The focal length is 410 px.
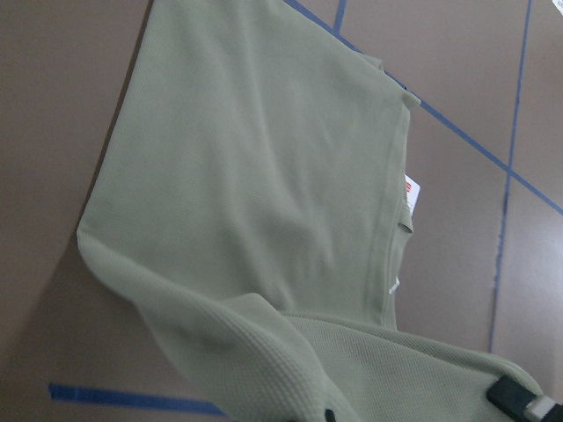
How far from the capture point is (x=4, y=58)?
0.914 ft

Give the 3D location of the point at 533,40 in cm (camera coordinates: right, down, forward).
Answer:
(44.9, -30.8, 72.6)

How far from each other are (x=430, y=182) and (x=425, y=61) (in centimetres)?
16.3

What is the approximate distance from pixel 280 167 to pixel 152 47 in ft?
0.50

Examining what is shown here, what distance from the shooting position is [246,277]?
36.8 cm

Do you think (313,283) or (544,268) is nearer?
(313,283)

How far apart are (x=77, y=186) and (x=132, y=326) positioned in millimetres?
112

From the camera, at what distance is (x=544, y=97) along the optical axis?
0.73 m

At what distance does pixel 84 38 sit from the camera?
0.31 meters

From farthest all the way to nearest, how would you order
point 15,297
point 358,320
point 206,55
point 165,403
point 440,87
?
point 440,87 → point 358,320 → point 206,55 → point 165,403 → point 15,297

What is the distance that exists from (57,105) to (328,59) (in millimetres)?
272

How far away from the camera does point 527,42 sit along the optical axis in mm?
713

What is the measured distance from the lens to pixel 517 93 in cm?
67.9

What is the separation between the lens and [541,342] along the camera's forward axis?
0.66 m

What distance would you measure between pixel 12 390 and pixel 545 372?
73.6cm

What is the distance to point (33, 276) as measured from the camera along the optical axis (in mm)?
279

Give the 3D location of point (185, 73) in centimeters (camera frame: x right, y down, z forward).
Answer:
(-8.3, -12.0, 35.0)

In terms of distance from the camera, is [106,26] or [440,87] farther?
[440,87]

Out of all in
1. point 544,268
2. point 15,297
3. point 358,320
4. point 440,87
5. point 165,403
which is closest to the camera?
point 15,297

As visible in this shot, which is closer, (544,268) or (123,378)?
(123,378)

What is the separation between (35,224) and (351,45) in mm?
370

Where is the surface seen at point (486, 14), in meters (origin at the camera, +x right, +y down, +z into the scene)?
(0.321, -0.313, 0.641)

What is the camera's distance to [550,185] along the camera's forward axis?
2.360ft
